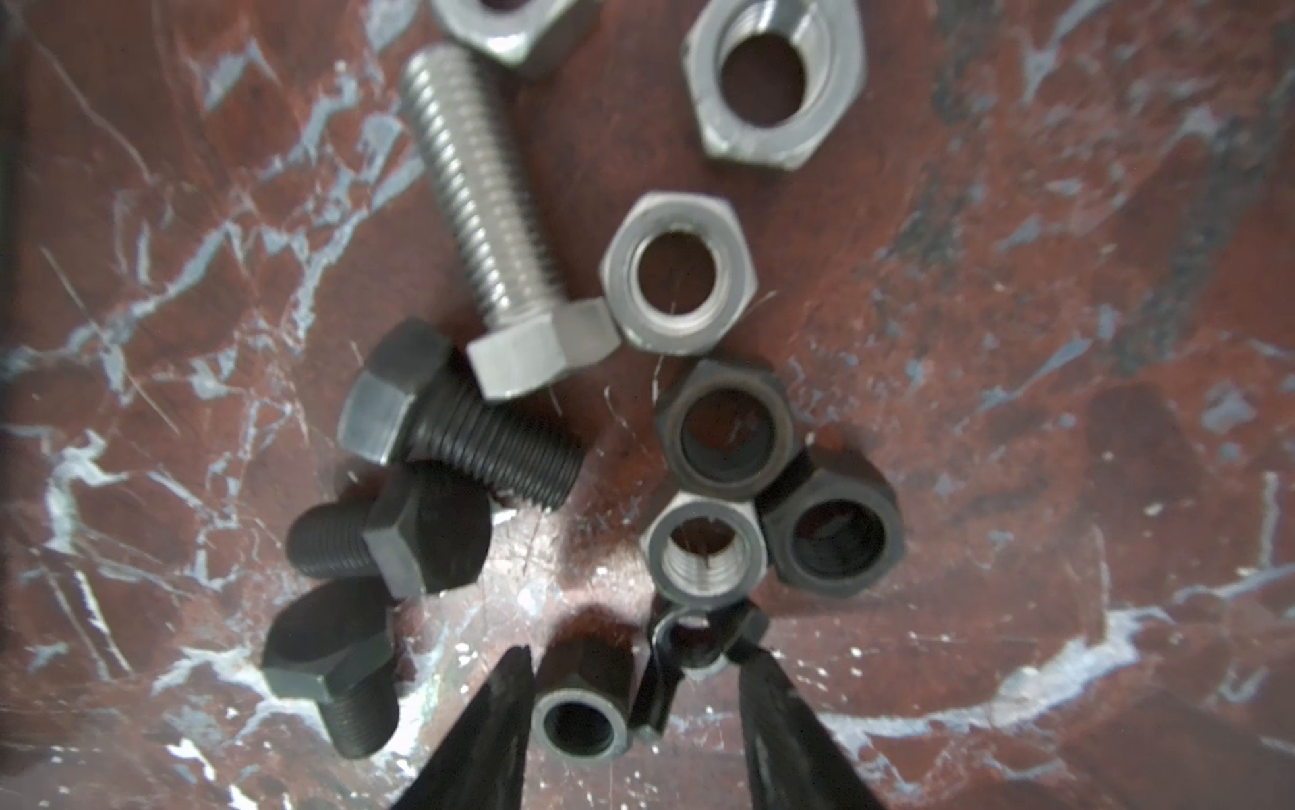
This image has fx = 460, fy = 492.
| the silver nut at (820,26) vs the big grey nut at (825,555) nearer | the silver nut |
| the small black nut at (717,468) camera depth | 8.5 cm |
| the silver nut at (820,26) / the small black nut at (717,468) distance | 6.5 cm |
| distance camera to the dark screw at (415,412) | 7.6 cm |
| the big grey nut at (825,555) breadth | 2.3 cm |
| the small black nut at (717,468) measured width | 2.3 cm |
